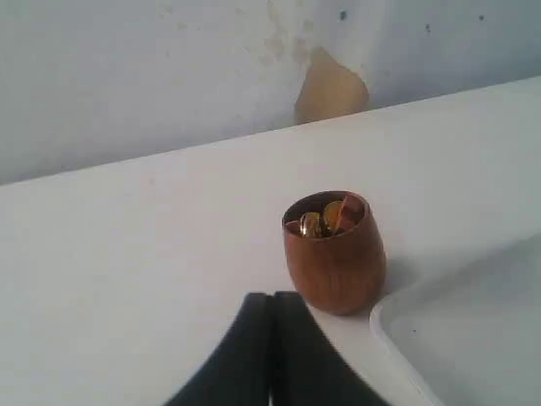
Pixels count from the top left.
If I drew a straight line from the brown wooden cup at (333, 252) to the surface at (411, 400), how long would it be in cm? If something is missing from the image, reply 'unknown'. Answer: About 10.1 centimeters apart.
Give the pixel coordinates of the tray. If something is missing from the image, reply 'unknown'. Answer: (493, 340)
